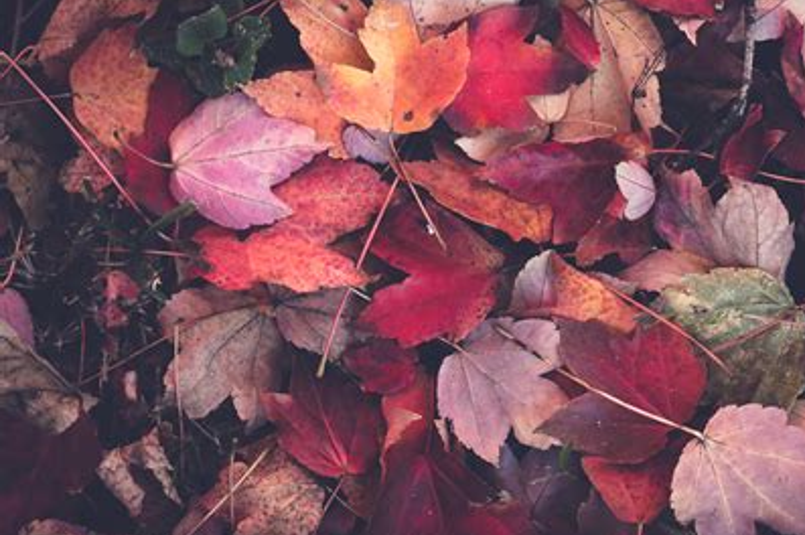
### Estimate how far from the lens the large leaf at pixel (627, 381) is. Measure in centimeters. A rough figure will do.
Close to 58 cm.

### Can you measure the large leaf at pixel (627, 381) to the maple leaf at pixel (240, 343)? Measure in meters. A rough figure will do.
Straight line: 0.16 m.

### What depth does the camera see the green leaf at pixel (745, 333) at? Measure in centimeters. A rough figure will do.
59 cm, roughly.

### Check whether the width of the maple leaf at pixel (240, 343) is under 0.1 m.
Yes.

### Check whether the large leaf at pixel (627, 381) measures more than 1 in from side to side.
Yes.

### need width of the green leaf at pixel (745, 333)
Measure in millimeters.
Just about 65 mm.

